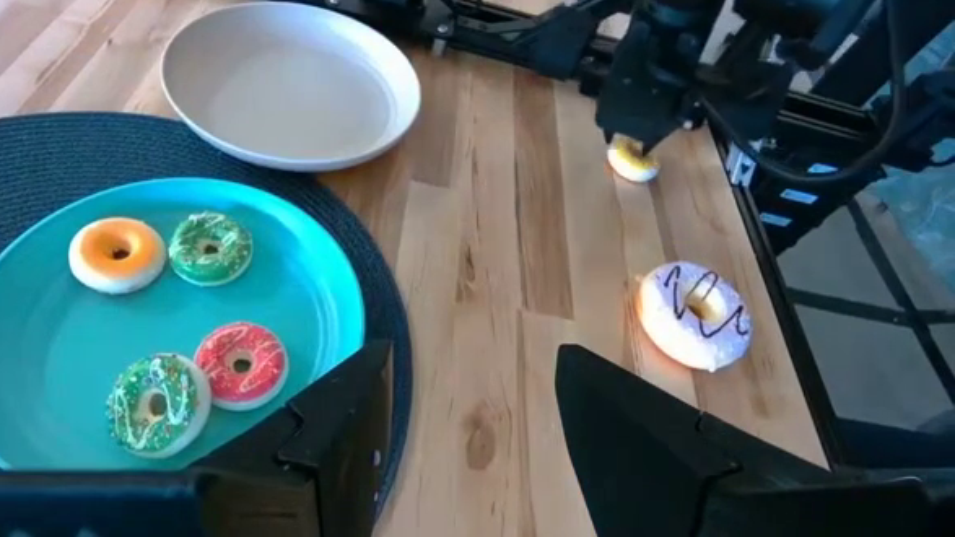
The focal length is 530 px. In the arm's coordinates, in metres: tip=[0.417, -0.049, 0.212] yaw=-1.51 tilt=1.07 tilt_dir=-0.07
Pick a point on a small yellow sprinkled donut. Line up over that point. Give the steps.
Small yellow sprinkled donut: at (630, 161)
Where the gripper would land: below the picture
Offset right in the picture ≈ 0.210 m
Offset up in the picture ≈ 0.347 m
Picture right, in the arm's axes = (cos(yaw), sin(yaw)) = (cos(-1.51), sin(-1.51)) = (0.061, -0.998)
Picture up, in the arm's axes = (-sin(yaw), cos(yaw)) = (0.998, 0.061)
Move = offset right × picture right + offset up × picture up = 0.210 × (0.061, -0.998) + 0.347 × (0.998, 0.061) = (0.359, -0.188) m
Target = tip + move = (0.417, -0.049) + (0.359, -0.188) = (0.776, -0.237) m
Distance to move = √(0.359² + (-0.188)²) = 0.405 m
Lined up already (within 0.02 m)? 0.405 ≥ 0.02, so no
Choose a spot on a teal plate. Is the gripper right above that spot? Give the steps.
Teal plate: at (12, 329)
Where the gripper would land: below the picture
Offset right in the picture ≈ -0.200 m
Offset up in the picture ≈ 0.101 m
Picture right, in the arm's axes = (cos(yaw), sin(yaw)) = (cos(-1.51), sin(-1.51)) = (0.061, -0.998)
Picture up, in the arm's axes = (-sin(yaw), cos(yaw)) = (0.998, 0.061)
Move = offset right × picture right + offset up × picture up = -0.200 × (0.061, -0.998) + 0.101 × (0.998, 0.061) = (0.089, 0.206) m
Target = tip + move = (0.417, -0.049) + (0.089, 0.206) = (0.506, 0.157) m
Distance to move = √(0.089² + 0.206²) = 0.224 m
Lined up (within 0.02 m)? 0.224 ≥ 0.02, so no
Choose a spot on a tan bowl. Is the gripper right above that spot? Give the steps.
Tan bowl: at (290, 85)
Where the gripper would land: below the picture
Offset right in the picture ≈ -0.103 m
Offset up in the picture ≈ 0.363 m
Picture right, in the arm's axes = (cos(yaw), sin(yaw)) = (cos(-1.51), sin(-1.51)) = (0.061, -0.998)
Picture up, in the arm's axes = (-sin(yaw), cos(yaw)) = (0.998, 0.061)
Move = offset right × picture right + offset up × picture up = -0.103 × (0.061, -0.998) + 0.363 × (0.998, 0.061) = (0.356, 0.125) m
Target = tip + move = (0.417, -0.049) + (0.356, 0.125) = (0.773, 0.076) m
Distance to move = √(0.356² + 0.125²) = 0.377 m
Lined up (within 0.02 m)? 0.377 ≥ 0.02, so no
